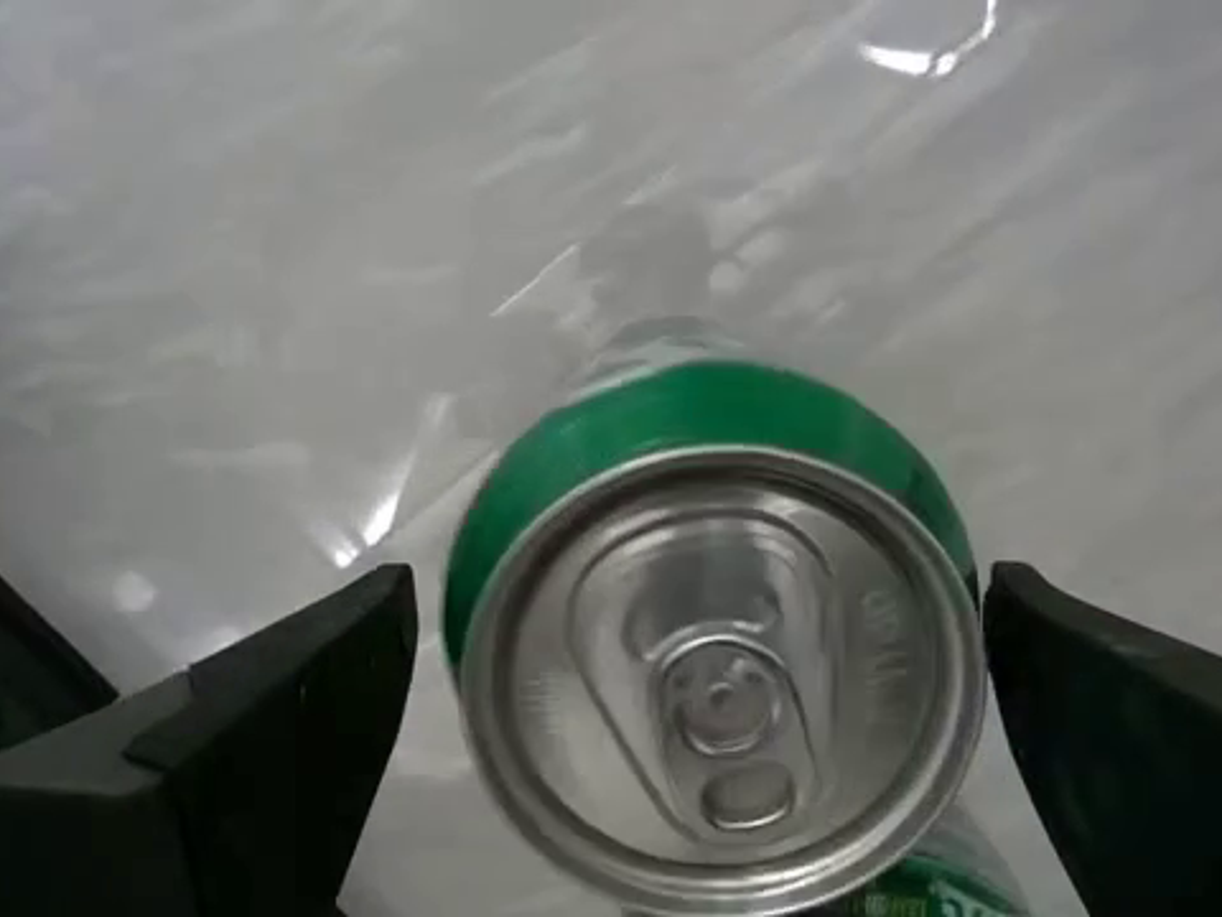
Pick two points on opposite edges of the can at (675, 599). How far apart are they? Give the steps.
Real span ≈ 7.2 cm
Endpoints: (514, 442), (919, 837)
Span in pixels = √((919 − 514)² + (837 − 442)²) = 566 px
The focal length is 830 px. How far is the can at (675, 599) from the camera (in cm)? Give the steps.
Depth = focal length × real span ÷ span in pixels = 830 × 7.2 ÷ 566 = 10.6 cm
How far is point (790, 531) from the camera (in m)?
0.10
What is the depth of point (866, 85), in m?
0.19
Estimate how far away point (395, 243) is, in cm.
20.1
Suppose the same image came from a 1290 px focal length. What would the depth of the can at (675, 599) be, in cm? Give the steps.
Depth = focal length × real span ÷ span in pixels = 1290 × 7.2 ÷ 566 = 16.4 cm
